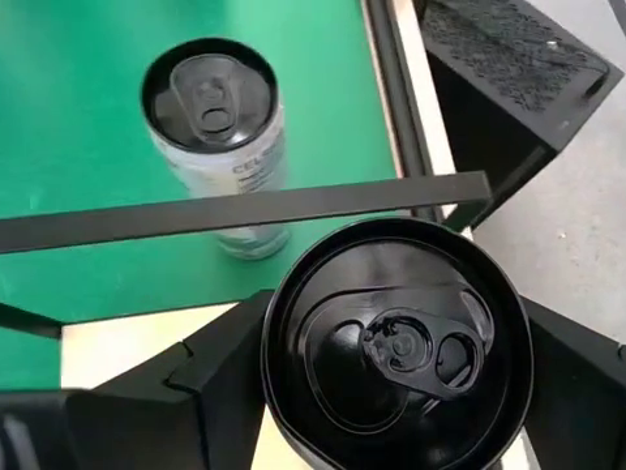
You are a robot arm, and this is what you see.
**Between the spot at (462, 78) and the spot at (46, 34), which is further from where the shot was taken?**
The spot at (462, 78).

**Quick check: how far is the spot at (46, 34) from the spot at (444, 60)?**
588 millimeters.

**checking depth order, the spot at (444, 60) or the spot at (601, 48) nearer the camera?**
The spot at (444, 60).

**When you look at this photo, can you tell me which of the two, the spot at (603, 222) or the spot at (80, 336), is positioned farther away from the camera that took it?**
The spot at (603, 222).

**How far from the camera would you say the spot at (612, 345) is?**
71 millimeters.

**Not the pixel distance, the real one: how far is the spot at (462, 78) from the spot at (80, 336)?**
694 millimeters.

